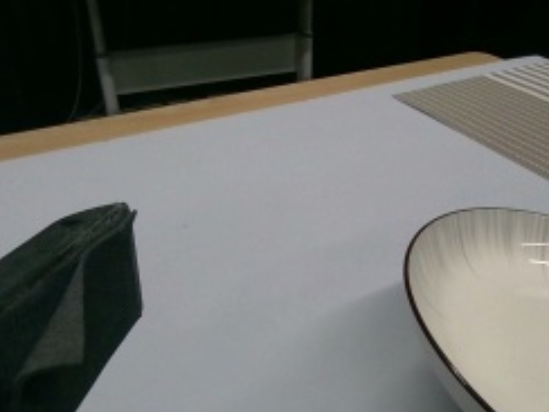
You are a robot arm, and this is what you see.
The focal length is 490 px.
camera-to-pixel column 12, row 215 minus camera-to-pixel column 417, row 386 in cm? Round it. Just the number.
=> 13
Pixel column 428, row 399 or pixel column 471, row 167, farther from camera?
=> pixel column 471, row 167
So how far away from us is pixel column 111, row 21 in this picture in cm? Round it. Just the number.
=> 160
